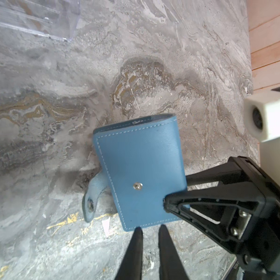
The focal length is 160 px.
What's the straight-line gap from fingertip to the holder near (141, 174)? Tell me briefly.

The gap is 5.2 centimetres.

